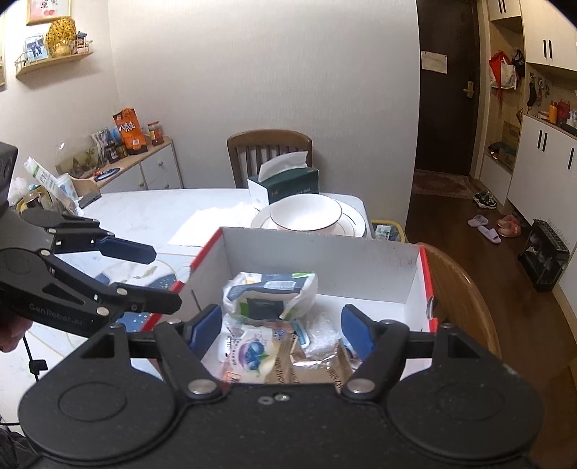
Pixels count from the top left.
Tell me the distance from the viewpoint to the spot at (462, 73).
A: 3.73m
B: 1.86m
B: 1.86m
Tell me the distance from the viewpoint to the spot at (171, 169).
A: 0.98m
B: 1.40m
B: 1.40m
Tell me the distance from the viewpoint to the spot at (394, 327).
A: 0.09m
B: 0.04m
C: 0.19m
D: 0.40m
A: 0.09m
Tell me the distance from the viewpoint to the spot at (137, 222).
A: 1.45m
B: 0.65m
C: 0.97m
B: 0.65m
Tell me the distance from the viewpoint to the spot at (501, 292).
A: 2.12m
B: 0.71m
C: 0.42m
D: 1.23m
D: 1.23m
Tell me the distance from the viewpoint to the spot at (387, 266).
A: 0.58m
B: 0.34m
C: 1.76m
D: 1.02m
B: 0.34m
